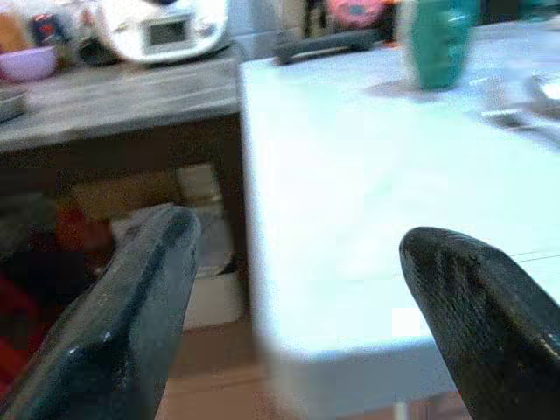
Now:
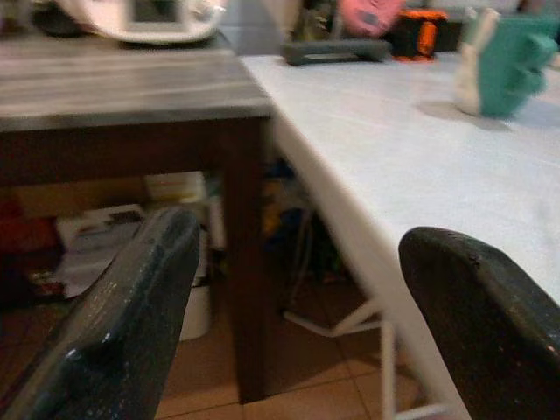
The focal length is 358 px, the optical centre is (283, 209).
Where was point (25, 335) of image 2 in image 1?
hidden
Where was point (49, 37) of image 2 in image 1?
[92, 67]
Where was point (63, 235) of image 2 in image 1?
[116, 235]
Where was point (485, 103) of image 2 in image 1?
[423, 78]
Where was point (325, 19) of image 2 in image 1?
[319, 17]
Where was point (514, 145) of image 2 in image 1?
[433, 112]
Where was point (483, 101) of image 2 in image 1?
[421, 76]
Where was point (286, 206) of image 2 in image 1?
hidden
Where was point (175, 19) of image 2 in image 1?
[186, 38]
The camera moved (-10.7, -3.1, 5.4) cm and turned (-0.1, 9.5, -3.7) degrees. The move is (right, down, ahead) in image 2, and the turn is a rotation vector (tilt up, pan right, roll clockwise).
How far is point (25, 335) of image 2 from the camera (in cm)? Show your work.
Same point in image 1: hidden, so can't triangulate
Depth by eye ≈ 96.6 cm
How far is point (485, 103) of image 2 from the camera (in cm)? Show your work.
Same point in image 1: (423, 78)
Lens distortion: small
Without the rotation = (423, 78) rotated by (0.1, -9.5, 3.7) degrees = (366, 91)
Shift in x = 366 − 485 = -119 px
Pixels from centre = 366 − 283 = 83 px
Depth = (focal length × move right − pixels from centre × move ahead) ÷ shift = (358 × (-10.7) − 83 × 5.4) ÷ (-119) = (-3830.6 − 448.2) ÷ (-119) = -4278.8 ÷ (-119) = 36.0 cm
